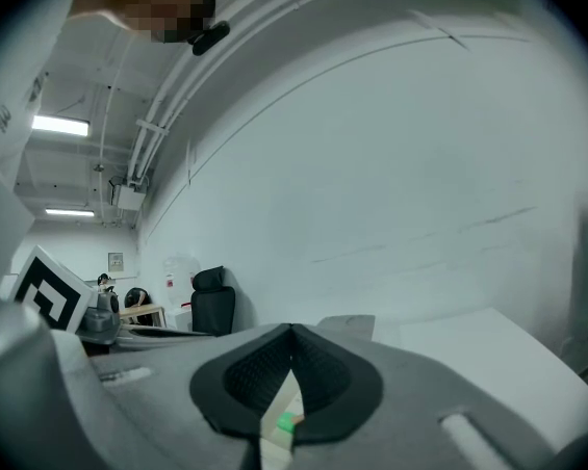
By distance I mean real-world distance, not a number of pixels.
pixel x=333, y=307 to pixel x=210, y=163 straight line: 147.2 centimetres
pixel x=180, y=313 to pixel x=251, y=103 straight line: 176.1 centimetres
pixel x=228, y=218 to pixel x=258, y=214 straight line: 29.2 centimetres
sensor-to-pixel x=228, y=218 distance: 104.6 centimetres
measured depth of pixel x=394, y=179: 54.2 centimetres
